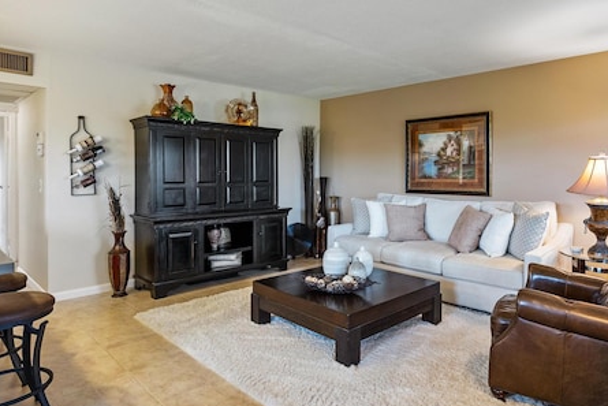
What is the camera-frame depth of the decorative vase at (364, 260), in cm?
340.2
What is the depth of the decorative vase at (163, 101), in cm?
450.8
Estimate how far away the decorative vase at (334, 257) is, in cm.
336.1
